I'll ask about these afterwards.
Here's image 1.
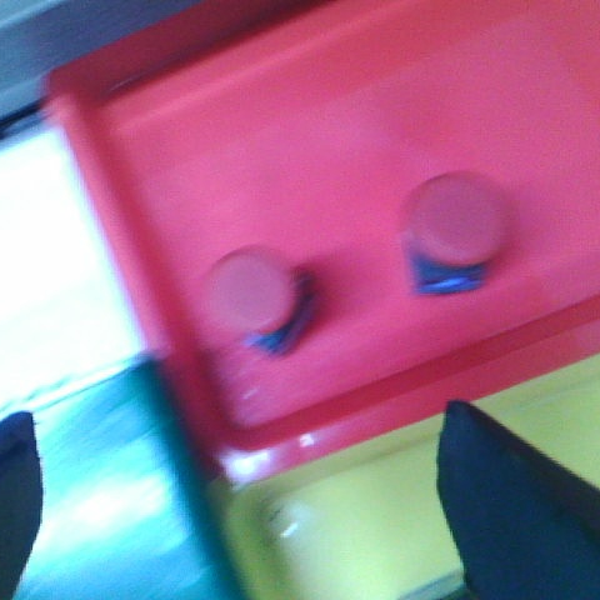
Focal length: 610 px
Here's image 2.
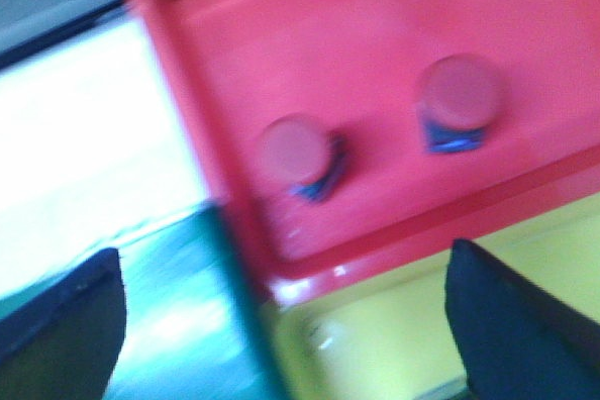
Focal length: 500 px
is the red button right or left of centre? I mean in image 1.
right

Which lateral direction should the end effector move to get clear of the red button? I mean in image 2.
left

